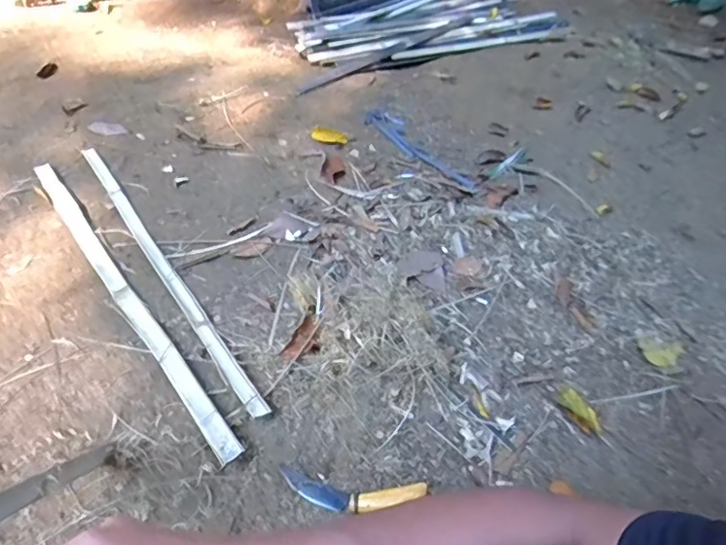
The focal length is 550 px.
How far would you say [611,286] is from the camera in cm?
121.7

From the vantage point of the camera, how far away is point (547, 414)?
0.934 m

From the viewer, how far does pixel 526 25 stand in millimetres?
2509

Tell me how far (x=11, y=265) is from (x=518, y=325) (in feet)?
3.286

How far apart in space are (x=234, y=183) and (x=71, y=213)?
1.188 ft

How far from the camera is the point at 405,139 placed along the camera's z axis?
158.6cm

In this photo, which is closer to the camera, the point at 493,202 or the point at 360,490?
the point at 360,490

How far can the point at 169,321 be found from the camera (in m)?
0.963

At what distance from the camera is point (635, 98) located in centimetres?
211.0

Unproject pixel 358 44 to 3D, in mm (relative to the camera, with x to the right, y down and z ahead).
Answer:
(-17, -845, 2056)

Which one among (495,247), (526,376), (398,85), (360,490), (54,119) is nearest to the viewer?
(360,490)

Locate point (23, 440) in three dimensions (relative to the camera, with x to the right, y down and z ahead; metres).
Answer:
(-0.492, 0.243, 0.780)

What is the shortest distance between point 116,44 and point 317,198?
120.9cm

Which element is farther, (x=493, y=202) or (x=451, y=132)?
(x=451, y=132)

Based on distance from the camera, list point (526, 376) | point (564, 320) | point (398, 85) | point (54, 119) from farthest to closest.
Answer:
point (398, 85) → point (54, 119) → point (564, 320) → point (526, 376)

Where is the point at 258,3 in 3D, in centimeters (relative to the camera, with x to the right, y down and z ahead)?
(-48.6, -124.7, 256.7)

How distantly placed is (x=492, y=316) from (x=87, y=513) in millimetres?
772

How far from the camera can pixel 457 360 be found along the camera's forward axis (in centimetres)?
96.0

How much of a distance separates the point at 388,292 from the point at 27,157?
0.981m

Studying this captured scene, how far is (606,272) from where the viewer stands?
1256mm

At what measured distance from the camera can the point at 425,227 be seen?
1236 millimetres

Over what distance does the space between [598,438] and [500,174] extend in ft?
2.674

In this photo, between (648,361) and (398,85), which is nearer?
(648,361)
